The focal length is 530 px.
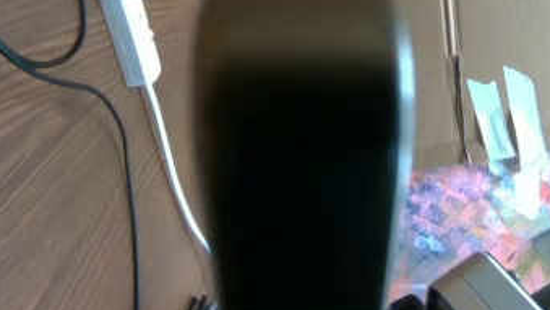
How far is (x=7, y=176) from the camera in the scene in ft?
1.235

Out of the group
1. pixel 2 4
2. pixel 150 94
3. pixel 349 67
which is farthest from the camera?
pixel 150 94

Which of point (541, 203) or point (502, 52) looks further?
point (541, 203)

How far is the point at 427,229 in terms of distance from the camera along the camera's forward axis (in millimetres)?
1101

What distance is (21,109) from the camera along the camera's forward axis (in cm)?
40.1

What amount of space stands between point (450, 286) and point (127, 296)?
0.410 meters

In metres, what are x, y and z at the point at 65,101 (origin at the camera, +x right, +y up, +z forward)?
(-0.178, 0.046, 0.459)

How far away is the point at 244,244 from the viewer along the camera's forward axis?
5.2 centimetres

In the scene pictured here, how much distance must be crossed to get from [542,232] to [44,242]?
101.8cm

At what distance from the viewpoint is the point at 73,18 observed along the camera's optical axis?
19.36 inches

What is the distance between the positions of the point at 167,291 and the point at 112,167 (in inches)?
6.81

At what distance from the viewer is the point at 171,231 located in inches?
25.80

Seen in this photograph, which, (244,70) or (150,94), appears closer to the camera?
(244,70)

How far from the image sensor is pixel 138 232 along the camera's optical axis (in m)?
0.564

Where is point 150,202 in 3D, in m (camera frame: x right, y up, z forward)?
(-0.139, -0.052, 0.607)

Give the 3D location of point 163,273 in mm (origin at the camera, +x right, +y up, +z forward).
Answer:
(-124, -132, 612)

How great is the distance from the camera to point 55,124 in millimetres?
441

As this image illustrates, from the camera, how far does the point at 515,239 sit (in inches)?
43.59

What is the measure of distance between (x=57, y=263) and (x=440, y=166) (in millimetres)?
794

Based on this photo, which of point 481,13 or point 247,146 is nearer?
point 247,146

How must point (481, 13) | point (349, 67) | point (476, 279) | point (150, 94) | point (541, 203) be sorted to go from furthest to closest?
1. point (541, 203)
2. point (481, 13)
3. point (150, 94)
4. point (476, 279)
5. point (349, 67)

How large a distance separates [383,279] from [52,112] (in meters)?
0.431

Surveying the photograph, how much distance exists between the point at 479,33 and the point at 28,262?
32.14 inches
